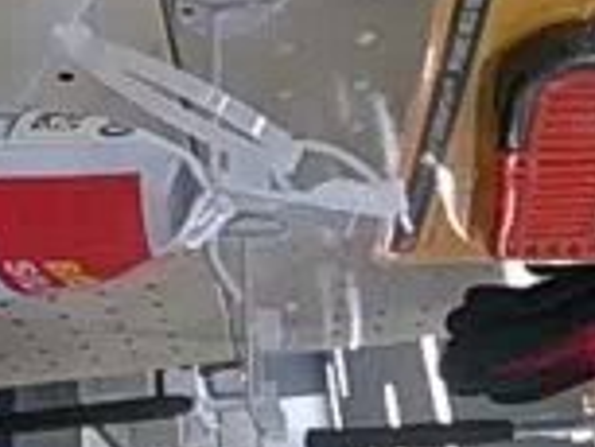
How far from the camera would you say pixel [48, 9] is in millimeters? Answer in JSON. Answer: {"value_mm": 267}
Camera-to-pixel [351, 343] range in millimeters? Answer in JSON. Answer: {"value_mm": 630}
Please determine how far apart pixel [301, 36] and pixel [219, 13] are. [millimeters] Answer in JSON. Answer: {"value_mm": 36}
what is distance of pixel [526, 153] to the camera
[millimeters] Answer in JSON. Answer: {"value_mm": 224}
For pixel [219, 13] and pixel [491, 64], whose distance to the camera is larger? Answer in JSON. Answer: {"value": "pixel [219, 13]"}
